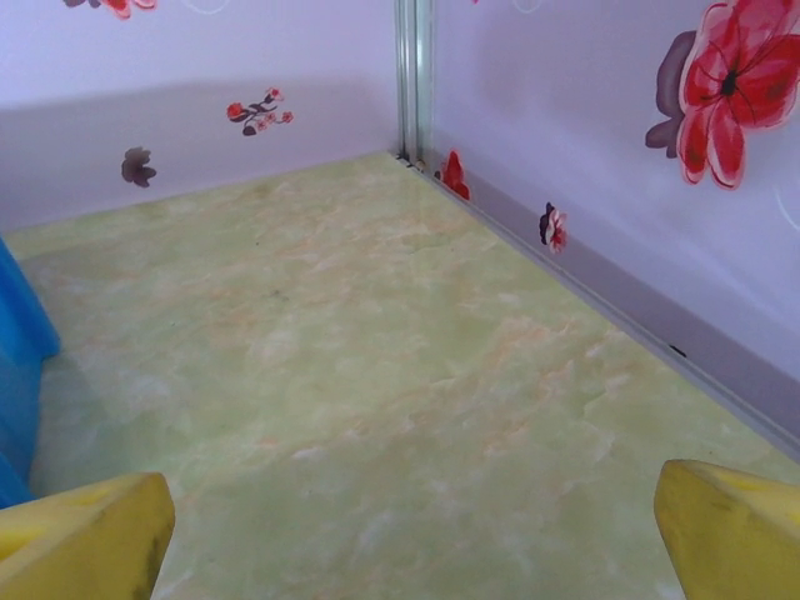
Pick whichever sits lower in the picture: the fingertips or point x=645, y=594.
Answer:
Point x=645, y=594
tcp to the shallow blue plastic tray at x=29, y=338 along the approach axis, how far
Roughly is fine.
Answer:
About 0.19 m
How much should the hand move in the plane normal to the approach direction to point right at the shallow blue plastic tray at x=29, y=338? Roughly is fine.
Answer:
0.23 m to the left, 0.07 m down
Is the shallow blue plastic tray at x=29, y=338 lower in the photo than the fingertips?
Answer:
No
